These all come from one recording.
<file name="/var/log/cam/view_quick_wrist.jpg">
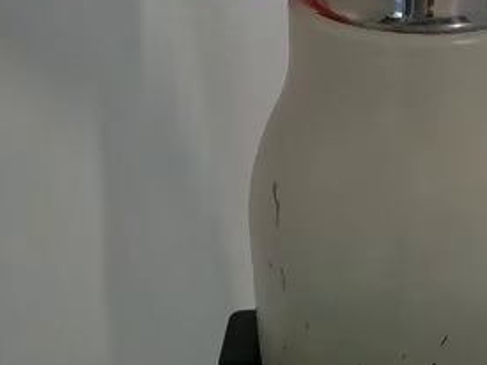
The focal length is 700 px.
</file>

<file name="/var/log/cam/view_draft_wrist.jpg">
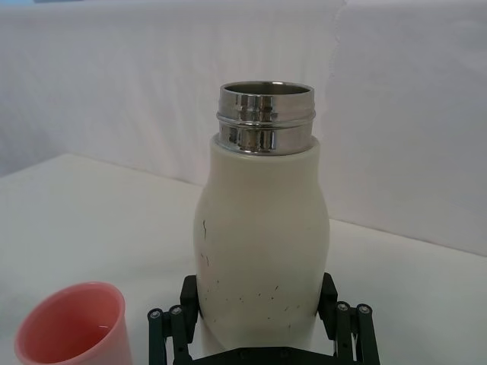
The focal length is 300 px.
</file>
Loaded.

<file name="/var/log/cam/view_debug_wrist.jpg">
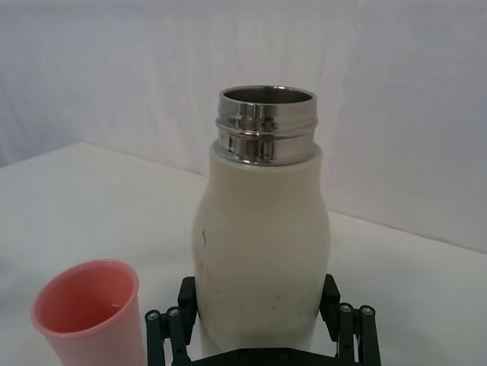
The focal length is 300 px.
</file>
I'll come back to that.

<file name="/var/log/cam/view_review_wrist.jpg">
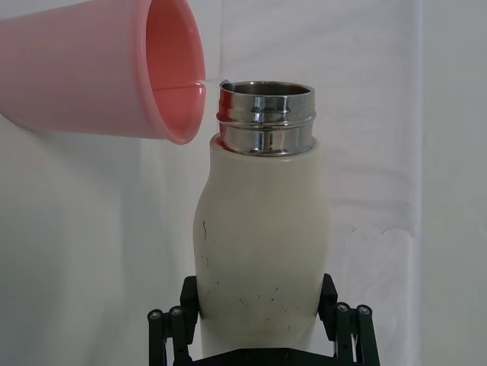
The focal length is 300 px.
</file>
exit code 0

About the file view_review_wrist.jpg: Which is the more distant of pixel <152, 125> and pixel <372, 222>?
Pixel <372, 222> is farther.
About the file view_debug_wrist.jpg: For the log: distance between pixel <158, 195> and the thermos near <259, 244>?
They're about 16.1 inches apart.
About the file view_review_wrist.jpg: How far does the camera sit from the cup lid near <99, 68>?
The depth is 4.3 inches.
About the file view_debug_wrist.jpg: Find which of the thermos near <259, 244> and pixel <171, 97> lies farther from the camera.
The more distant is pixel <171, 97>.
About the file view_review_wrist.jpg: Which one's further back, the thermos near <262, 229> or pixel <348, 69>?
Pixel <348, 69> is the farther one.
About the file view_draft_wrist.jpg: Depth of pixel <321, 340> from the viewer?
It's 10.6 inches away.
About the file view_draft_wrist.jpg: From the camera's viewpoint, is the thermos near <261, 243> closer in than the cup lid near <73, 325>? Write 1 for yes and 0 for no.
1
